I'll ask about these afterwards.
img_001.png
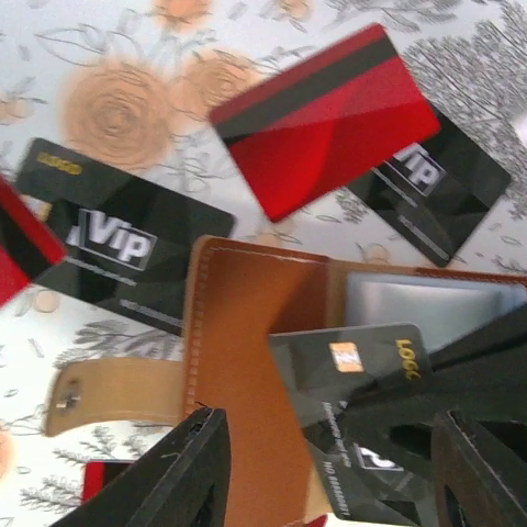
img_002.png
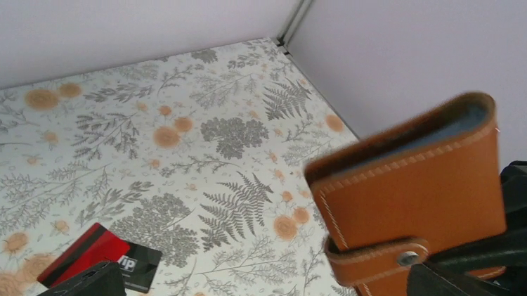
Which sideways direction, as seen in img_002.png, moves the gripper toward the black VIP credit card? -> Left.
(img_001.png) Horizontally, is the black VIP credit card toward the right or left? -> Left.
